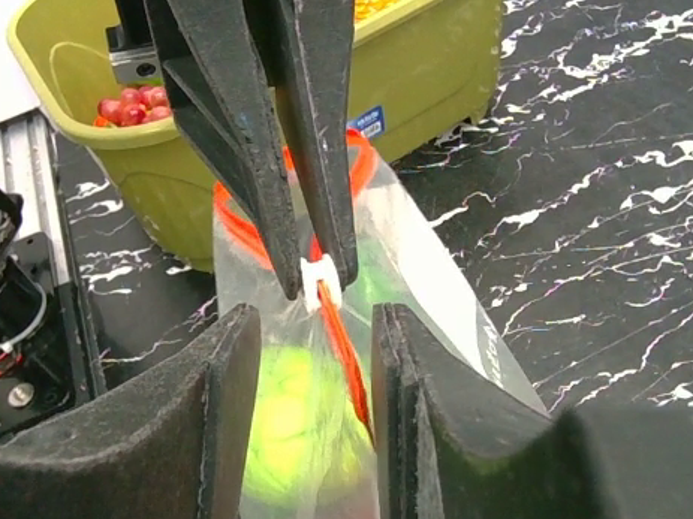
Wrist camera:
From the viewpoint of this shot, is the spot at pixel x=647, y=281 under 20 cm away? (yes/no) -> no
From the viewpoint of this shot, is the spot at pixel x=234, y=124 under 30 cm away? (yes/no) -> yes
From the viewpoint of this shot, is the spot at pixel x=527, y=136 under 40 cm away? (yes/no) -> no
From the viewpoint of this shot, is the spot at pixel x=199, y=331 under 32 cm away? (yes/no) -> no
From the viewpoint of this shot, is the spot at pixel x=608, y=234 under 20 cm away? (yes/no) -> no
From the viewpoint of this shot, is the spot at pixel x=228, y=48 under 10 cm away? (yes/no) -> no
